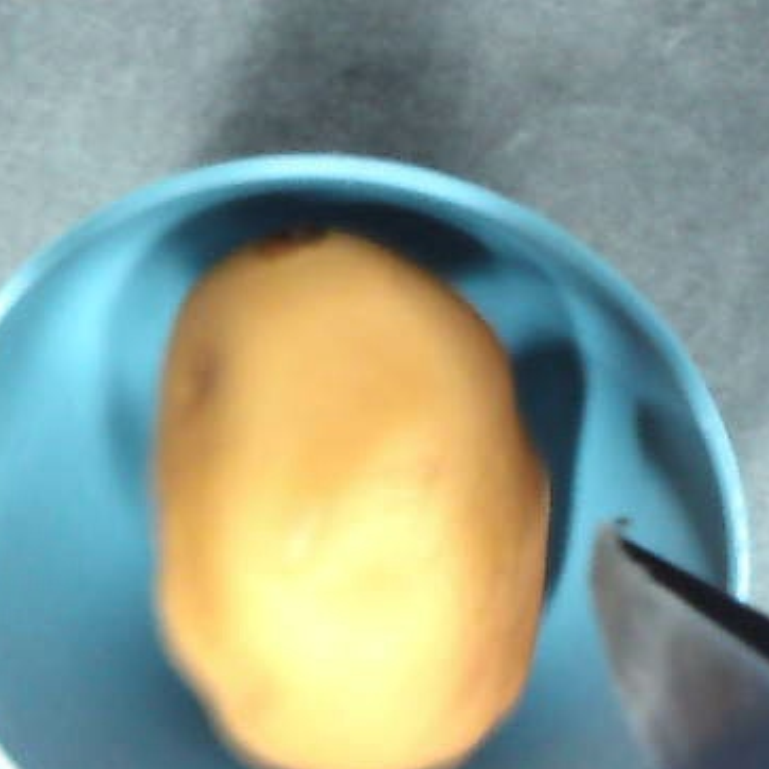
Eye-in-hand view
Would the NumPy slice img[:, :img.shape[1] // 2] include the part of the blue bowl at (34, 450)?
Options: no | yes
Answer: yes
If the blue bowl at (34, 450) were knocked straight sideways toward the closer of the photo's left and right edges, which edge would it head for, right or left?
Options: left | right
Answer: left
